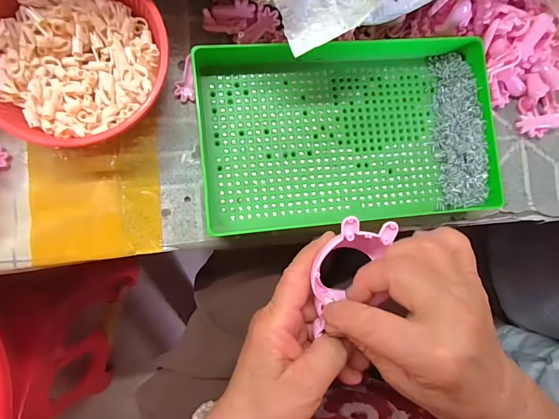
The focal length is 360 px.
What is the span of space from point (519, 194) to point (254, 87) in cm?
26.7

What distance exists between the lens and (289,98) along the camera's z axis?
31.0 centimetres

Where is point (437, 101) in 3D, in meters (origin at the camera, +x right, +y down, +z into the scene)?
(0.142, -0.097, 0.323)

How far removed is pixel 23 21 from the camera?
0.268 metres

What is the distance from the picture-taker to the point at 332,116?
312 millimetres

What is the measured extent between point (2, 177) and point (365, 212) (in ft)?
0.982

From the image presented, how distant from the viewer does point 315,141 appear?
0.310 m

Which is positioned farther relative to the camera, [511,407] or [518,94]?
[518,94]

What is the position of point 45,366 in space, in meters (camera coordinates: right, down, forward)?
(-0.395, 0.265, 0.607)

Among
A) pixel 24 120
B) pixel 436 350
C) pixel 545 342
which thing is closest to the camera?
pixel 436 350

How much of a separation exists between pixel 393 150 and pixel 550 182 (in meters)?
0.163

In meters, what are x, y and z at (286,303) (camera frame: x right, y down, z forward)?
(0.005, 0.062, 0.235)

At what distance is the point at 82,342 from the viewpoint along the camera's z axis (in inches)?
29.35

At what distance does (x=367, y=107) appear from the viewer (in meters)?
0.318

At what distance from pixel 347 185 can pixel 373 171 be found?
0.027 metres

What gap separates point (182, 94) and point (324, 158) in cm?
13.3

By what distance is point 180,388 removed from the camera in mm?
373

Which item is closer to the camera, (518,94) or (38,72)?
(38,72)

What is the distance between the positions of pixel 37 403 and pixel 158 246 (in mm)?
533

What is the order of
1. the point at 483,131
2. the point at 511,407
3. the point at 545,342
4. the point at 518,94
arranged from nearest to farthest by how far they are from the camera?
the point at 511,407
the point at 483,131
the point at 518,94
the point at 545,342

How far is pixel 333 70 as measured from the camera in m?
0.314

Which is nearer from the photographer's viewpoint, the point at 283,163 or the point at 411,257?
the point at 411,257

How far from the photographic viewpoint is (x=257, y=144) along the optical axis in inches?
11.96
